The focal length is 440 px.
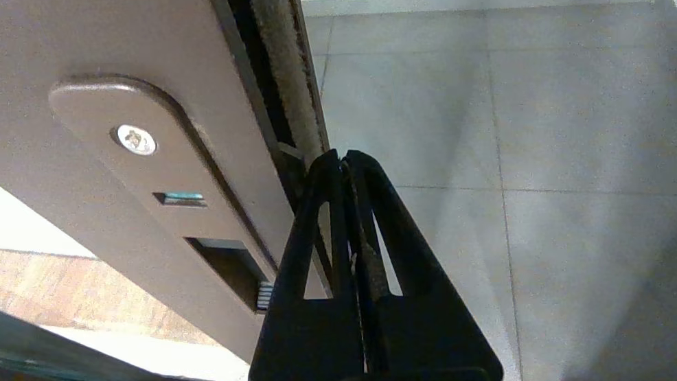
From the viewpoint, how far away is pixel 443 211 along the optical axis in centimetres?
121.5

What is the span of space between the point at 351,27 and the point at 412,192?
2.238 ft

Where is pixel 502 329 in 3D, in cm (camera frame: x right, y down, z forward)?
(38.6, 32.9, 107.4)

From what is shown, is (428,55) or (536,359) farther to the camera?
(428,55)

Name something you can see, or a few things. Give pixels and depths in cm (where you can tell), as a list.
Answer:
- recessed slot handle [166, 198]
- dark seal strip [276, 33]
- pale tiled floor [517, 136]: 128.0 cm

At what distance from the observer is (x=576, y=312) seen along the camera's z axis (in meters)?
1.067

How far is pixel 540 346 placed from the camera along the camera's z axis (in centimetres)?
105.0

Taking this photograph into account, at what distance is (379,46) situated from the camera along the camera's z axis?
1.508 m

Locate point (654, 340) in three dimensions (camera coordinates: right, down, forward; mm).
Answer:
(700, 334, 1025)

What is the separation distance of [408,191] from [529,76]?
527 mm

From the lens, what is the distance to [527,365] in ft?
3.404

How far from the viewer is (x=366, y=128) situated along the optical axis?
1378mm

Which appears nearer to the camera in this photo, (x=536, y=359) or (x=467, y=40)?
(x=536, y=359)

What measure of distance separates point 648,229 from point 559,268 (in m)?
0.239

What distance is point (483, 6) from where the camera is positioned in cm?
149.9

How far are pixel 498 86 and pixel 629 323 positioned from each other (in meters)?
0.720

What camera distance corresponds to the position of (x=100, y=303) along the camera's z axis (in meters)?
1.239
